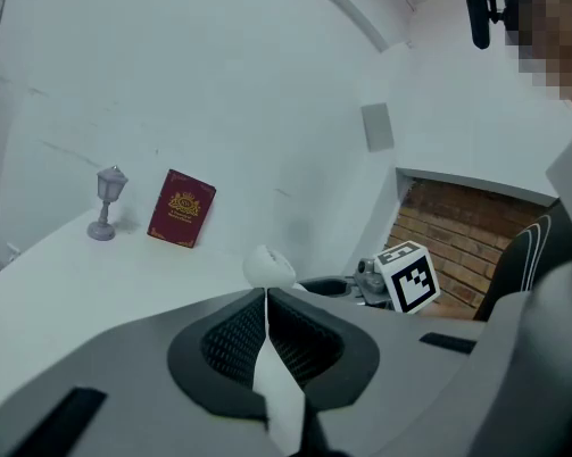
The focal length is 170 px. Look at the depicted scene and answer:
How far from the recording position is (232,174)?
54.6 cm

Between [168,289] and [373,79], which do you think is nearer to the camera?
[168,289]

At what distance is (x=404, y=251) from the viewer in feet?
0.683

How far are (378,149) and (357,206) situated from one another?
1.039 ft

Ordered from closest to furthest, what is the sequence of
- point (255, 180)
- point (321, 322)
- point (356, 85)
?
point (321, 322) → point (255, 180) → point (356, 85)

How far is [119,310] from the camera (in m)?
0.204

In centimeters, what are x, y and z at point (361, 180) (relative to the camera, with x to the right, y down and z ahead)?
(38.3, -23.5, 82.2)

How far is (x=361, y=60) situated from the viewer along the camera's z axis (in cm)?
62.2

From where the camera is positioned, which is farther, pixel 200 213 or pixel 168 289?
pixel 200 213

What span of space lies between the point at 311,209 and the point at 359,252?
12.42 inches

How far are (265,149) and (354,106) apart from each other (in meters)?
0.525

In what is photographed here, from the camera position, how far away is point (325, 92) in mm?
598

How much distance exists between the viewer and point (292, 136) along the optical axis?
602 mm

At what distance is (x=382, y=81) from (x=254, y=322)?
1.059m

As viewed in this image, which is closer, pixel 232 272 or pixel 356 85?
pixel 232 272

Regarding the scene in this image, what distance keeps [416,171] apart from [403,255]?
714 mm

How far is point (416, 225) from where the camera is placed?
0.750 m

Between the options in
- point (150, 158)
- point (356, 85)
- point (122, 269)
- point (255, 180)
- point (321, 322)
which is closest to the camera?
point (321, 322)

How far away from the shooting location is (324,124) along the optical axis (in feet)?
2.125

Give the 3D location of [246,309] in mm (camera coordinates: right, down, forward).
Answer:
(-19, 42, 82)

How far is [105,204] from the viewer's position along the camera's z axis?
0.284m

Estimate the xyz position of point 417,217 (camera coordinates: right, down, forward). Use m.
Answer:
(0.648, -0.036, 0.753)

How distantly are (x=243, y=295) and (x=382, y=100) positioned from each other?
0.924 meters
